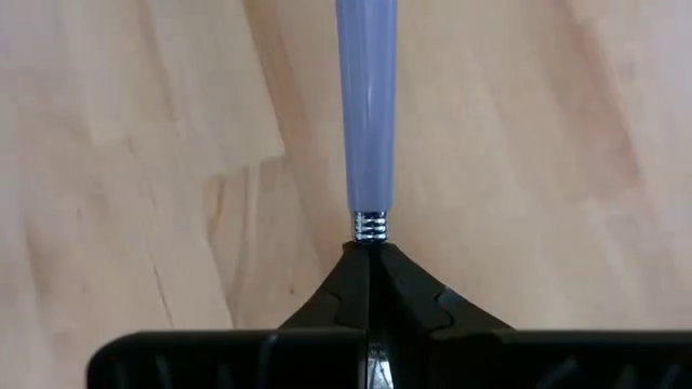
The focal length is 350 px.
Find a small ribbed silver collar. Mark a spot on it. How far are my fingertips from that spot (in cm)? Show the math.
Where the fingertips would meet: at (376, 256), depth ≈ 10.9 cm
Small ribbed silver collar: at (371, 226), depth ≈ 10.6 cm
Ahead = object depth - fingertip depth = 10.6 - 10.9 = -0.3 cm
Right of the fingertips ≈ -0.2 cm
Down from the fingertips ≈ -1.0 cm
Total distance = √(ahead² + right² + down²) = √((-0.3)² + (-0.2)² + (-1.0)²) = 1.1 cm
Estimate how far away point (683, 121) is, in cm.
14.3
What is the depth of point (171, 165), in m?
0.166
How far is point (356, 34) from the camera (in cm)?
10.3
